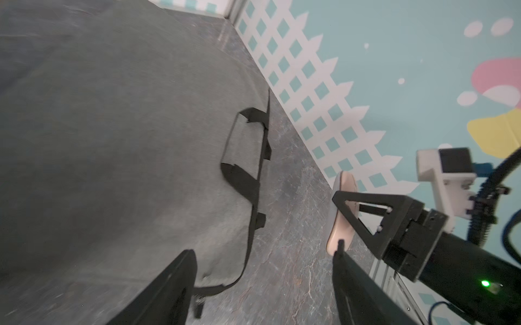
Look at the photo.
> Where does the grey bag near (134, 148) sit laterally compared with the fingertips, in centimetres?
left by 15.5
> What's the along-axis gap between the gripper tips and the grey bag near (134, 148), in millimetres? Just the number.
142
